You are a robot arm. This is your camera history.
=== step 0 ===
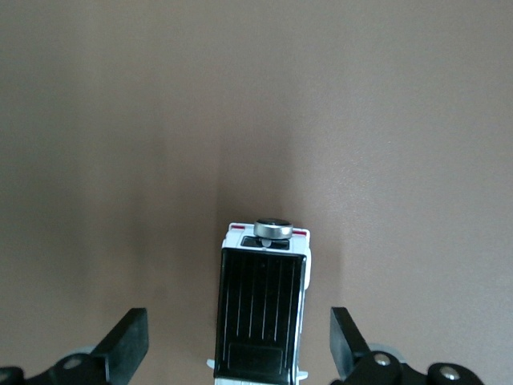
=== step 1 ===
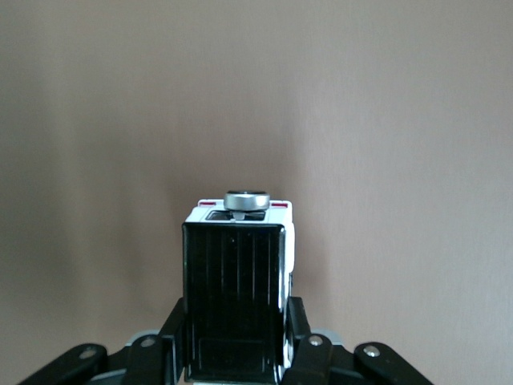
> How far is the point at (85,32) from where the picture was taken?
It's roughly 6.7in from the lens.
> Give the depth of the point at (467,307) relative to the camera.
Roughly 6.8in from the viewpoint.
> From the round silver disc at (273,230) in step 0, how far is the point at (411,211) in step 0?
Best guess: 3.6in.
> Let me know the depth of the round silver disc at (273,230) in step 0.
The round silver disc at (273,230) in step 0 sits about 6.3in away.
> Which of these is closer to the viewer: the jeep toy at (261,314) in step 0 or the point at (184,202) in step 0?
The jeep toy at (261,314) in step 0 is the nearer one.
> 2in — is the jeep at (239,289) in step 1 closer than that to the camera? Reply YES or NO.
NO
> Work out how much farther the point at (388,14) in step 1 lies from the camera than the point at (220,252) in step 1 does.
The gap is 1.6in.
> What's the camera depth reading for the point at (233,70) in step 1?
6.6in, roughly.
